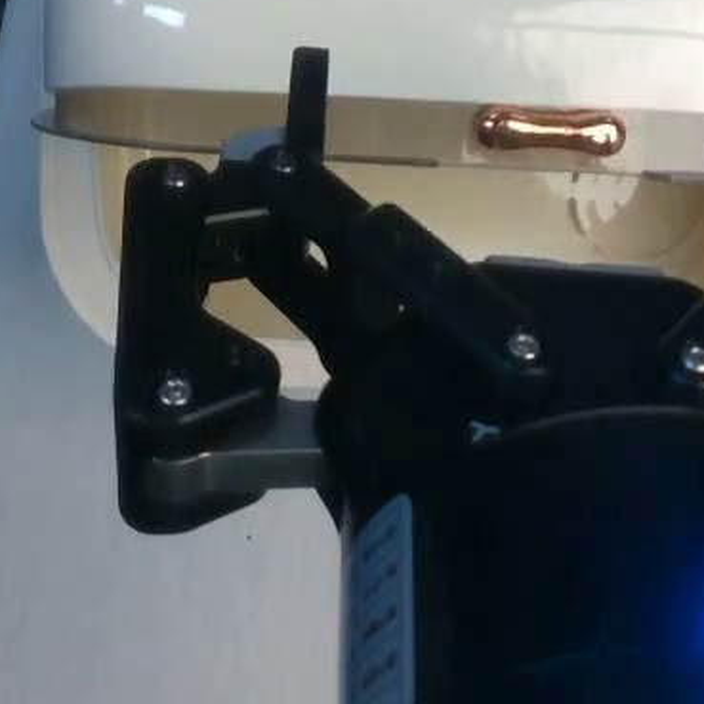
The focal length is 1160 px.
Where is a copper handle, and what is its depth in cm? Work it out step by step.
Location: (594, 132)
Edges: (473, 127), (624, 134)
Span in pixels = √((624 - 473)² + (134 - 127)²) = 151 px
True span ≈ 4.3 cm
Distance from the camera = focal length · true span / span in pixels = 1160 · 4.3 / 151 = 33.0 cm
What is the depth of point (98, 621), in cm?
64.2
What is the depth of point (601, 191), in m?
0.604
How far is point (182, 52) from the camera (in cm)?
33.8
